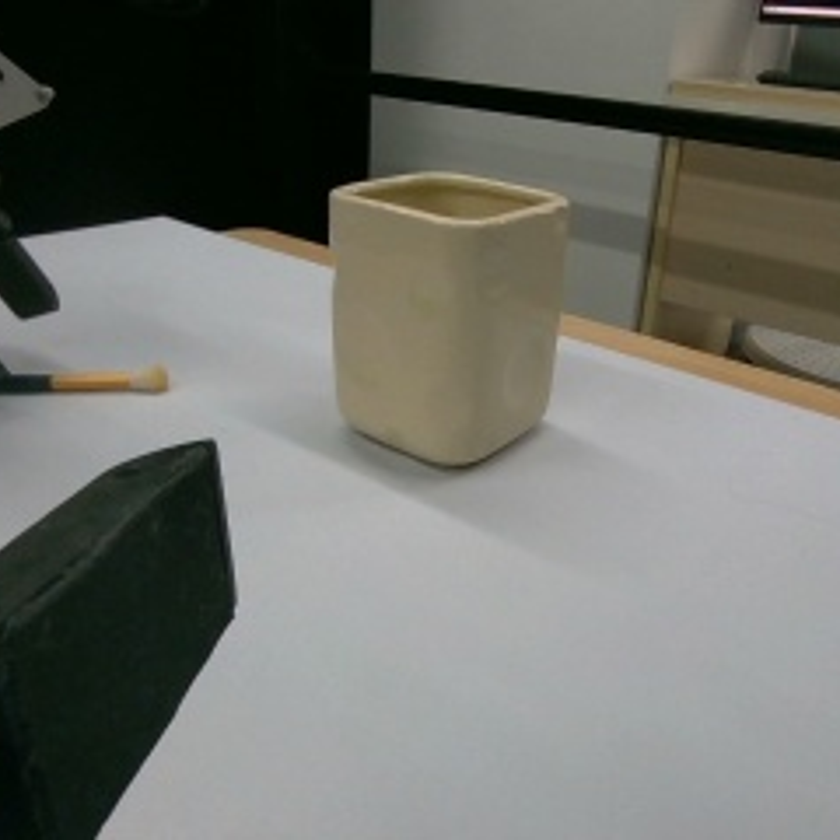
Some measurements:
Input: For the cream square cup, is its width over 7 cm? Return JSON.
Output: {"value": true}
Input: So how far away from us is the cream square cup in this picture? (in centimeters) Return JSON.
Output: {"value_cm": 27.5}
